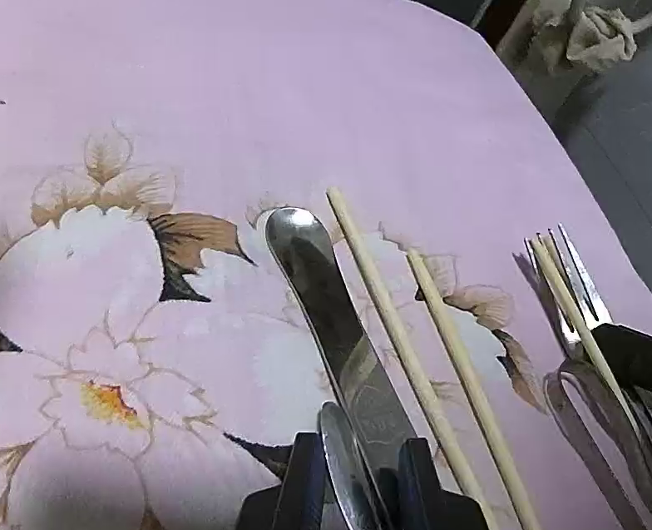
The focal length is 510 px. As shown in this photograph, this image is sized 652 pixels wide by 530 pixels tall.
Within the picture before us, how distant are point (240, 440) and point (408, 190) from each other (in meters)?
0.128

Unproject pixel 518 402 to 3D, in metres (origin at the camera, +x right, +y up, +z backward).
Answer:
(0.064, -0.045, -0.158)

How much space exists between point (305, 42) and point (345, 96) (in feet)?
0.165

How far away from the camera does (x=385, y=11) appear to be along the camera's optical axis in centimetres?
33.4

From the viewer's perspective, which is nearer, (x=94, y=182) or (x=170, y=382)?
(x=170, y=382)

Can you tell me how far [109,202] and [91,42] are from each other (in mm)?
104

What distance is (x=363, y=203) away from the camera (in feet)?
0.637

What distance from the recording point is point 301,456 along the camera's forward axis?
0.337 ft

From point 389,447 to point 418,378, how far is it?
27 mm

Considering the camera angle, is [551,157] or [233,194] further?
[551,157]

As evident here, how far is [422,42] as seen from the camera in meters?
0.322

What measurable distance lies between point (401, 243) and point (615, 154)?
2.354 feet

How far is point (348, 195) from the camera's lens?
0.634ft

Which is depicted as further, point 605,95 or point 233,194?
point 605,95

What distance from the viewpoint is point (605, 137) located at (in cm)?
74.5

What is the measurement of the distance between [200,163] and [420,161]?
0.101 meters

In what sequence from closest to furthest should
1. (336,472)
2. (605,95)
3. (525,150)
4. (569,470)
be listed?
(336,472) → (569,470) → (525,150) → (605,95)

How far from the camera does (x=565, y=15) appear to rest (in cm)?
60.9

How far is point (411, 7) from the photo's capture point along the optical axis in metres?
0.364

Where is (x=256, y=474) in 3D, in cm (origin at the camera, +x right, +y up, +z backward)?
(-1.7, -5.0, -11.5)

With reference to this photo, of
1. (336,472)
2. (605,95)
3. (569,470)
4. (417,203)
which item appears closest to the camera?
(336,472)

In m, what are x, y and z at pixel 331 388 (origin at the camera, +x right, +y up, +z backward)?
(0.001, -0.034, -0.139)

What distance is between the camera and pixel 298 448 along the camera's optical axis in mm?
107
